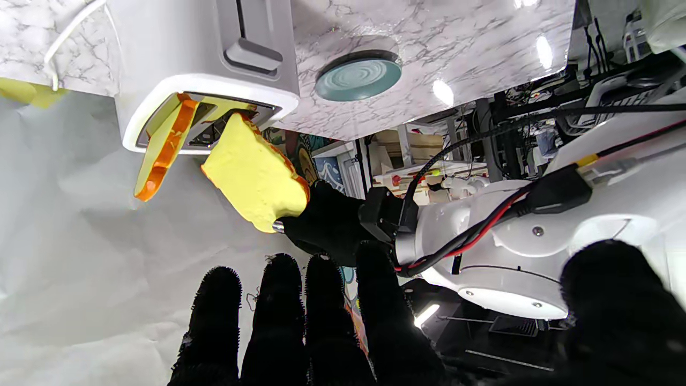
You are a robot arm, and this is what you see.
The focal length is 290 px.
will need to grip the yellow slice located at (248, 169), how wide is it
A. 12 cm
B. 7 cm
A. 12 cm
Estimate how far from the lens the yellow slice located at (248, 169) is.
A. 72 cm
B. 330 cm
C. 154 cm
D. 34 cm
D. 34 cm
